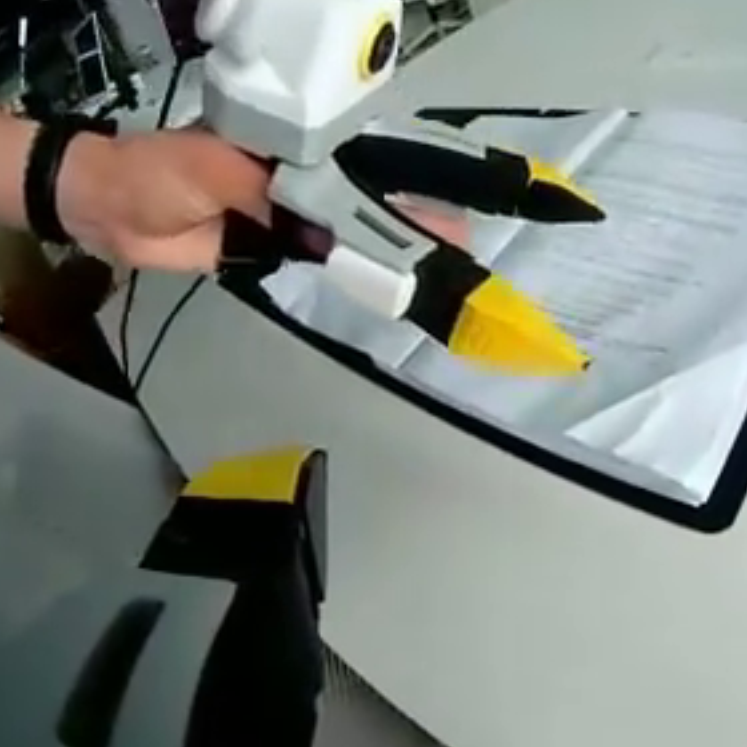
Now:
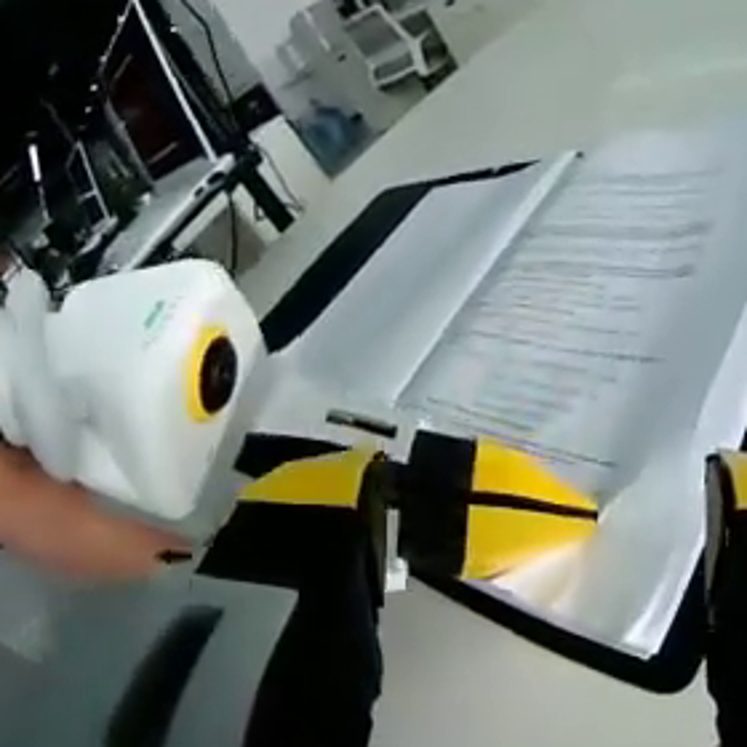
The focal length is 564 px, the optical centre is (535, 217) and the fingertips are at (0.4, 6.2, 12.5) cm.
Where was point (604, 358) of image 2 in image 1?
[660, 279]
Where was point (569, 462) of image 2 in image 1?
[630, 350]
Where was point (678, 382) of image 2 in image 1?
[723, 307]
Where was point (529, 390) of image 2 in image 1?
[595, 296]
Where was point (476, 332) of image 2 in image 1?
[544, 244]
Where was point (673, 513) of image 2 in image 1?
[722, 403]
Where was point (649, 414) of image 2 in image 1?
[700, 325]
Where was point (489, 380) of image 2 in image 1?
[558, 284]
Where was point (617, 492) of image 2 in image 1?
[672, 374]
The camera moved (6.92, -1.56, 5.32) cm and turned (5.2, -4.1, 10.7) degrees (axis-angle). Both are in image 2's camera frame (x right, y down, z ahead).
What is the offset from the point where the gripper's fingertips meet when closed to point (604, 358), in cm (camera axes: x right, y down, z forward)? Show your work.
In image 1: (660, 279)
Lens distortion: small
Without the rotation = (660, 279) rotated by (-5.2, 4.1, -10.7) degrees = (719, 304)
Parallax in x = 719 - 604 = 115 px
Pixels from centre = 719 - 535 = 184 px
Depth = (focal length * move right - pixels from centre * move ahead) / parallax = (564 * 6.92 - 184 * 5.32) / 115 = (3902.88 - 978.88) / 115 = 2924 / 115 = 25.4 cm
Right of the camera ≈ 3.2 cm
Down from the camera ≈ 6.6 cm
From the fingertips = (right, down, depth) - fingertips = (3.2, 6.6, 25.4) - (0.4, 6.2, 12.5) = (2.8, 0.4, 12.9) cm
Would closing now pinch that exact spot? no
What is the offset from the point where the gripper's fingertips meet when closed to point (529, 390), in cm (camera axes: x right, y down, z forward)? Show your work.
In image 1: (595, 296)
Lens distortion: small
Without the rotation = (595, 296) rotated by (-5.2, 4.1, -10.7) degrees = (656, 333)
Parallax in x = 656 - 529 = 127 px
Pixels from centre = 656 - 535 = 121 px
Depth = (focal length * move right - pixels from centre * move ahead) / parallax = (564 * 6.92 - 121 * 5.32) / 127 = (3902.88 - 643.72) / 127 = 3259.16 / 127 = 25.7 cm
Right of the camera ≈ -0.3 cm
Down from the camera ≈ 8.2 cm
From the fingertips = (right, down, depth) - fingertips = (-0.3, 8.2, 25.7) - (0.4, 6.2, 12.5) = (-0.7, 2.0, 13.2) cm
Would closing now pinch that exact spot? no
